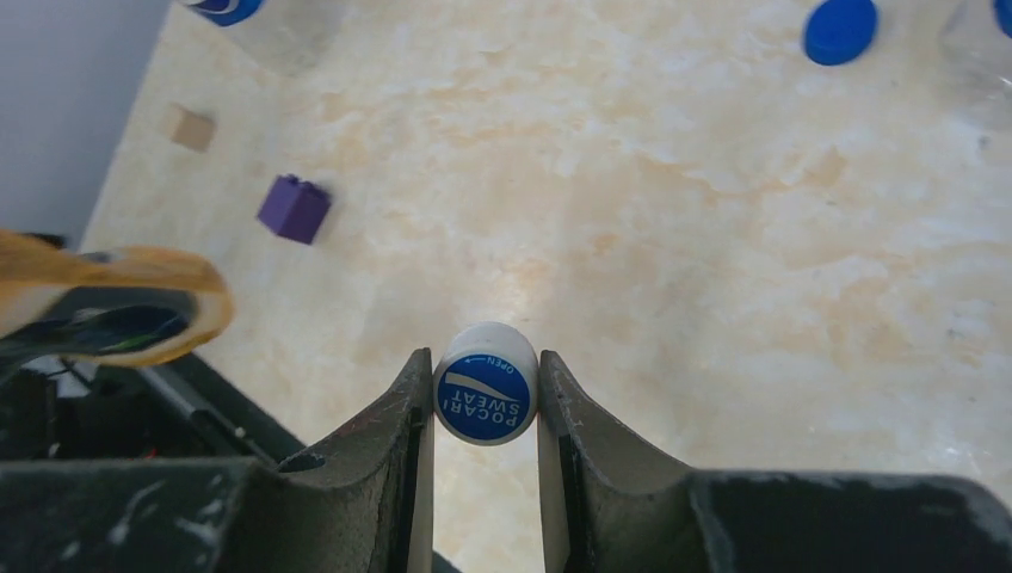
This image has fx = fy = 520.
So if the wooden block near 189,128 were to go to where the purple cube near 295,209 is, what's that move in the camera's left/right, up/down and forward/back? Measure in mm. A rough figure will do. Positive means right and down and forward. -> [+141, +92, -100]
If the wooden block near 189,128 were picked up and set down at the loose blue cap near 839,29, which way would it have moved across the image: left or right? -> right
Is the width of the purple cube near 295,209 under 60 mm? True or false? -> True
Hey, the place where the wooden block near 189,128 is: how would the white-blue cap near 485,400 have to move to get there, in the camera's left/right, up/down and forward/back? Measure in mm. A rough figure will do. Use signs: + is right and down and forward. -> [-290, -179, +345]
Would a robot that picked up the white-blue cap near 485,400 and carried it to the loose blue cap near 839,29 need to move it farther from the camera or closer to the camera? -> farther
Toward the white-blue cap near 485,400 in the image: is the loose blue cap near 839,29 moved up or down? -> down
